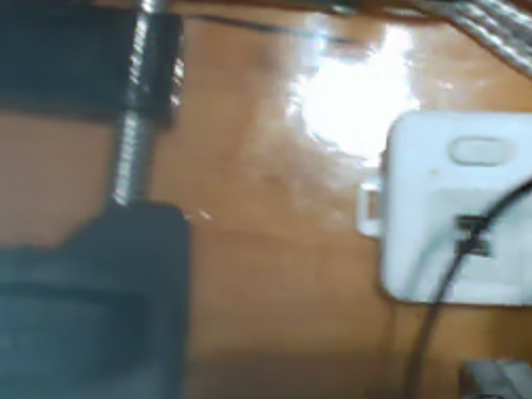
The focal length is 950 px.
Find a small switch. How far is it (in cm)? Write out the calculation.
Location: (476, 150)
Edge pixels: (448, 152), (511, 152)
Apparent size = 511 − 448 = 63 px
Real size ≈ 2.3 cm
Distance from the camera = focal length × real size ÷ apparent size = 950 × 2.3 ÷ 63 = 34.7 cm
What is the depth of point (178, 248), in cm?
34.3
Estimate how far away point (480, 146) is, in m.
0.343
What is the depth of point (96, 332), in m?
0.324
